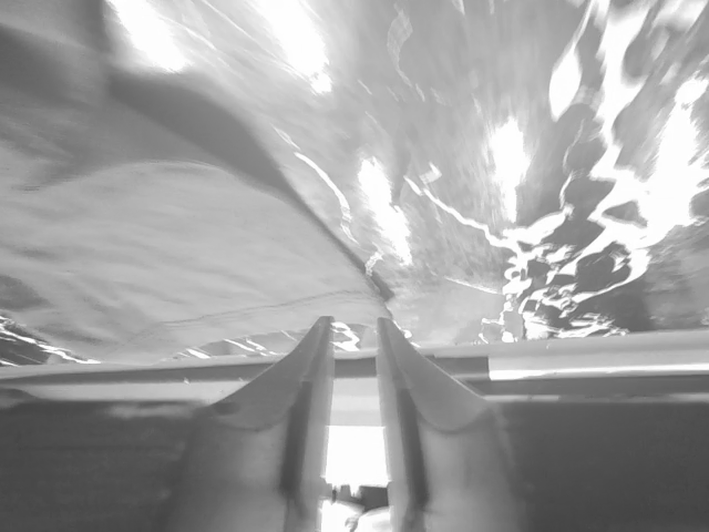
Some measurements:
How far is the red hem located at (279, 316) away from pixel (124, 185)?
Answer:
9.6 centimeters
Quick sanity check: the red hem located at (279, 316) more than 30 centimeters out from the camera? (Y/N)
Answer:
N
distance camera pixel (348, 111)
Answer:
10.9 centimeters
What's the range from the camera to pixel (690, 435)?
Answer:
3.2 centimeters
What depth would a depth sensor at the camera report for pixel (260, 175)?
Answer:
13.2 centimeters
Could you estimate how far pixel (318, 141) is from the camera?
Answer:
11.9 centimeters
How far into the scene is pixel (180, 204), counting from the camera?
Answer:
14.3 centimeters
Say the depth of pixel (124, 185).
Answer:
13.5 centimeters
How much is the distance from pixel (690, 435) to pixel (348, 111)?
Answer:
9.7 centimeters
